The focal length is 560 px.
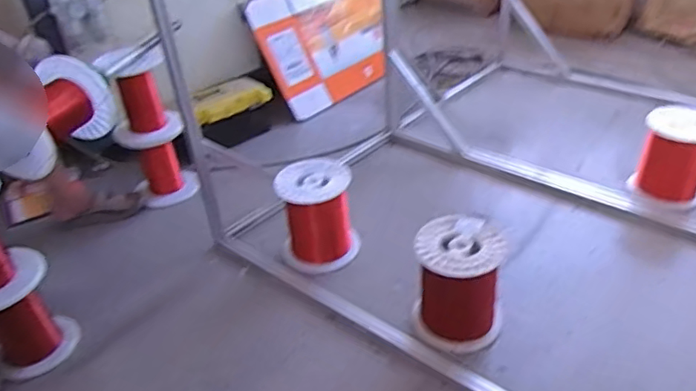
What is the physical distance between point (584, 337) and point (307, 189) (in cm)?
76.3

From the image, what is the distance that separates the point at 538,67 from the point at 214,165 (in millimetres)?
1445

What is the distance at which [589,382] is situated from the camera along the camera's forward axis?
1.196 metres

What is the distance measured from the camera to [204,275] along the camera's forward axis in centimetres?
155.5

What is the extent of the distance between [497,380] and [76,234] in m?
1.282

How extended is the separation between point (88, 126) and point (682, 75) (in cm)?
238.1

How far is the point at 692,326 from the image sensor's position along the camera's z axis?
129.1 centimetres

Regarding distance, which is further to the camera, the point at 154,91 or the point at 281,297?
the point at 154,91

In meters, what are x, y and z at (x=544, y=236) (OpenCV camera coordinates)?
(0.549, 0.114, 1.536)

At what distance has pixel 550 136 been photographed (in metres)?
2.037

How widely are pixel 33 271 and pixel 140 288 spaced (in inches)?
12.95

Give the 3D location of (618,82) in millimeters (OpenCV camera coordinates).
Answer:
(1190, -495, 2444)

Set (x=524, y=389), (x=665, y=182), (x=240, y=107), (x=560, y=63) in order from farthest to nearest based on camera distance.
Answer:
(x=560, y=63), (x=240, y=107), (x=665, y=182), (x=524, y=389)

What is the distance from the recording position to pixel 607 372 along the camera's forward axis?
120.5cm

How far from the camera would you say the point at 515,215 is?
160.6 cm

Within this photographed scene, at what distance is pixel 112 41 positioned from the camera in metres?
1.938

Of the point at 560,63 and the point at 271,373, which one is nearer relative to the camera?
the point at 271,373

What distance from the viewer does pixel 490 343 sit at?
1245 millimetres

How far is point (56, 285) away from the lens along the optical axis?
1532 mm

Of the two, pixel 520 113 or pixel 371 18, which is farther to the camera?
pixel 371 18

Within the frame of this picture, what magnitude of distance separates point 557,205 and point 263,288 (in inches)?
35.00

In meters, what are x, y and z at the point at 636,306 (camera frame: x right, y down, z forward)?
(0.714, 0.275, 1.346)

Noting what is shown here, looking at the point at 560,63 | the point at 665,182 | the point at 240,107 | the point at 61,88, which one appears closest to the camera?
the point at 61,88
